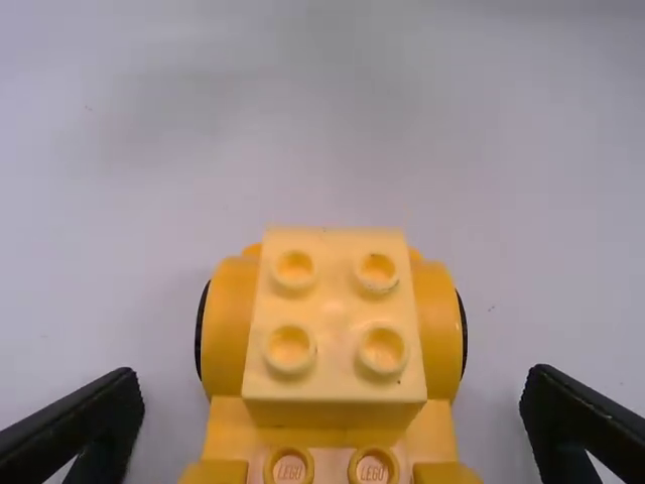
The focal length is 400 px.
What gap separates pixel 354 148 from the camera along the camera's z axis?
16.5cm

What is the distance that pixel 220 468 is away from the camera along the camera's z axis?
7.2cm

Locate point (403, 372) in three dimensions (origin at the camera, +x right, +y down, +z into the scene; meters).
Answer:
(0.013, 0.022, 0.070)

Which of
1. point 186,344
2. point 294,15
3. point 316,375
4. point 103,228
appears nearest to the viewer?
point 316,375

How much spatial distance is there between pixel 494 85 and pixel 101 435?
0.216m

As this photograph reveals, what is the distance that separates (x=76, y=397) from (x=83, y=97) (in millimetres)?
155

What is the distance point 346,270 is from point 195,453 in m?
0.059

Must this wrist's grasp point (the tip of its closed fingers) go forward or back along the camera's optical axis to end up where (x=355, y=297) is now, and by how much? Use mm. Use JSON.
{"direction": "back", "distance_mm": 17}

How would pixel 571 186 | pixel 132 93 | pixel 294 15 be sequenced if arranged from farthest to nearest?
pixel 294 15
pixel 132 93
pixel 571 186

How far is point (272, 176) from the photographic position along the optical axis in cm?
15.2

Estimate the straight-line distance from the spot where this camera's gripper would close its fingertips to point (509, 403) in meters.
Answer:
0.049

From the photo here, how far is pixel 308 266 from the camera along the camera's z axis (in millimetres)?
81

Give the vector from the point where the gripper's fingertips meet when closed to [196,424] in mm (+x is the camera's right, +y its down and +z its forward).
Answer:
(-34, 10, 3)

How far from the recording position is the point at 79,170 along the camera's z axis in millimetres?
149

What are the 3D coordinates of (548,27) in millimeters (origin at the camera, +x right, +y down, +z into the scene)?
(137, -137, 245)

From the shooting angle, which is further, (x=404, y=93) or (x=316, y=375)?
(x=404, y=93)

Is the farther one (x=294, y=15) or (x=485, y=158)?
(x=294, y=15)

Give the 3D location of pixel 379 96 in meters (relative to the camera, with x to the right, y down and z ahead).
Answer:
(0.023, -0.072, 0.189)

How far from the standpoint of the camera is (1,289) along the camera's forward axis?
0.385 feet

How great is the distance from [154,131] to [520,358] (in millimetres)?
161

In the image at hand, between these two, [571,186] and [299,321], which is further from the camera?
[571,186]

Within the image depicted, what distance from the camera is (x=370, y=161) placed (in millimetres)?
160

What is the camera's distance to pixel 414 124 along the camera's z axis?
6.97 inches

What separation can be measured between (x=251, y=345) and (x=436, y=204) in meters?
0.100

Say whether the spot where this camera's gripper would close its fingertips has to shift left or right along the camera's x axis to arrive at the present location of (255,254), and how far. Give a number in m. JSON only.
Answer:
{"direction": "left", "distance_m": 0.019}

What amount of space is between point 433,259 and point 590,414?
6.8cm

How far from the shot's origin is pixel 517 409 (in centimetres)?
10.4
